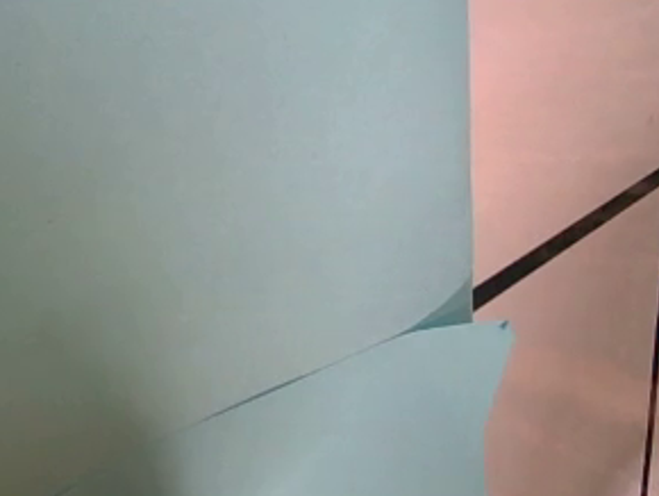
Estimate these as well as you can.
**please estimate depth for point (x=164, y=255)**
Roughly 9 cm.

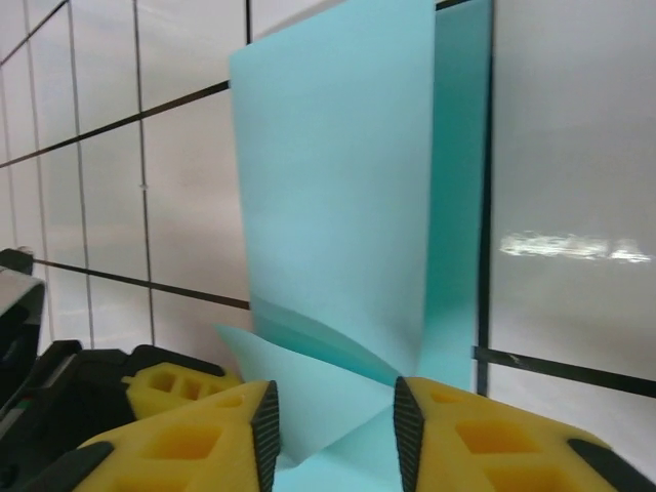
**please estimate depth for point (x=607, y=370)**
Roughly 10 cm.

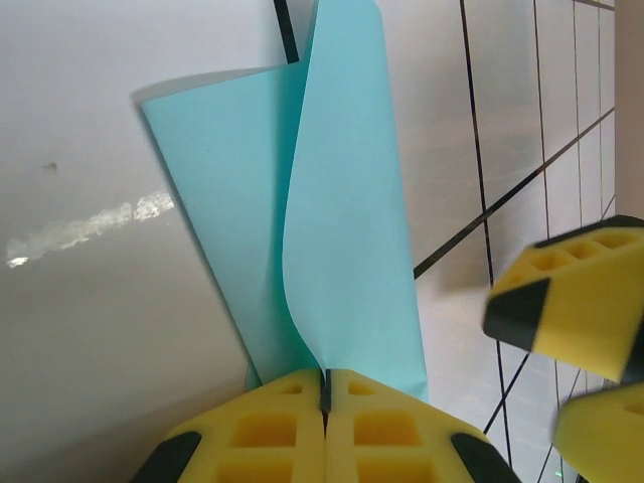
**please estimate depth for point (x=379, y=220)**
Roughly 11 cm.

